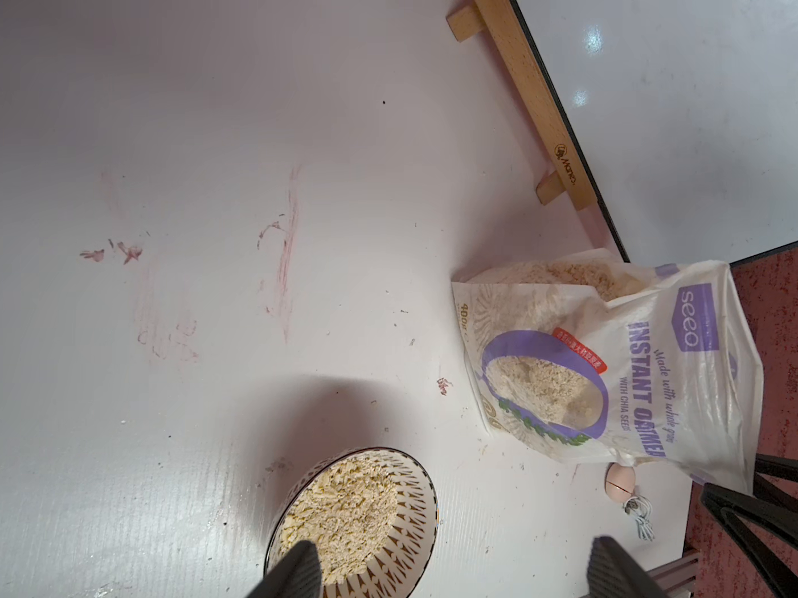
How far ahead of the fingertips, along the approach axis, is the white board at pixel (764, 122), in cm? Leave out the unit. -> 28.2
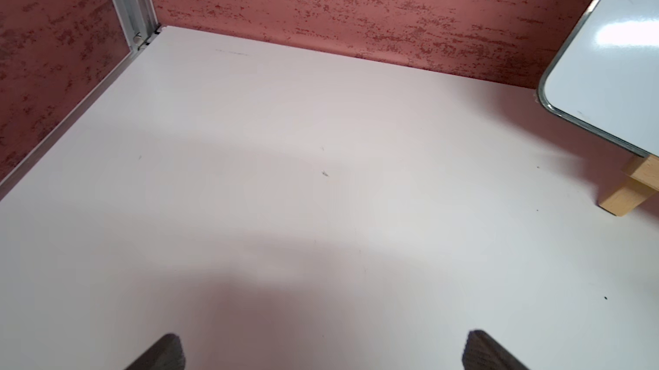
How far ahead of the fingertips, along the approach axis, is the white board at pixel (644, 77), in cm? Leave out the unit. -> 18.1
